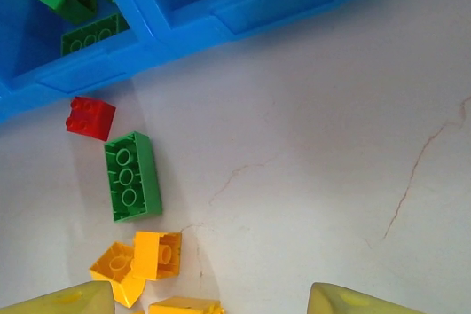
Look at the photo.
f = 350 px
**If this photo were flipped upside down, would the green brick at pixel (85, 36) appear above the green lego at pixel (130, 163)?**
no

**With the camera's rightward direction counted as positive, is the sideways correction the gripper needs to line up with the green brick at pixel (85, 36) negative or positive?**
negative

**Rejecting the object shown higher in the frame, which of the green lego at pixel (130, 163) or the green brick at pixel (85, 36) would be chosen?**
the green lego

